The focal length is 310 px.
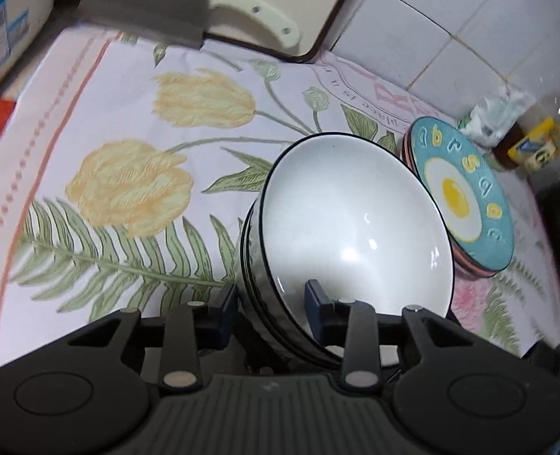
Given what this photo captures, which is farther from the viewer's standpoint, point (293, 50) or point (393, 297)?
point (293, 50)

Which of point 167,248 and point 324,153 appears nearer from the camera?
point 324,153

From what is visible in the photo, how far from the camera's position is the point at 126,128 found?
21.6 cm

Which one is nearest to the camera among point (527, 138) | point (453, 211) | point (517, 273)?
point (453, 211)

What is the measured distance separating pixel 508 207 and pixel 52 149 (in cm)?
50.3

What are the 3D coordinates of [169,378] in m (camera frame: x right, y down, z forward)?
(-0.024, 0.034, 0.060)

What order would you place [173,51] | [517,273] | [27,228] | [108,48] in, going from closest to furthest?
[27,228], [108,48], [173,51], [517,273]

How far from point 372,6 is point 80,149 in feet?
1.232

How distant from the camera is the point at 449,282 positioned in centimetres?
14.4

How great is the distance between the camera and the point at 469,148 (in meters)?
0.354

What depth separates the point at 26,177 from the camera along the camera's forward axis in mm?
166

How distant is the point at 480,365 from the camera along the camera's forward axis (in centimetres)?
5.8

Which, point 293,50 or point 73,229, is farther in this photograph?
point 293,50

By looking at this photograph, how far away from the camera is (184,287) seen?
0.625 ft

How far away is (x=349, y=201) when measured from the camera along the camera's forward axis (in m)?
0.175

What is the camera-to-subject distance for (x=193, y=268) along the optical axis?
198 mm

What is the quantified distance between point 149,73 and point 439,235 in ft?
0.883

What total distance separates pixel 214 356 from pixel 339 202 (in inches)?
4.62

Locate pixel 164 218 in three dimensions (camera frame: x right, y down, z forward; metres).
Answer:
(-0.079, -0.006, 0.203)

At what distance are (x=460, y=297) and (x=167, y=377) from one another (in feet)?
1.057

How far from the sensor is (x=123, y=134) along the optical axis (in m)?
0.213

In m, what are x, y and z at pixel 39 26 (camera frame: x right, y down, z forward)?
(-0.240, -0.201, 0.188)

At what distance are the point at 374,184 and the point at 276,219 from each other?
0.200 ft
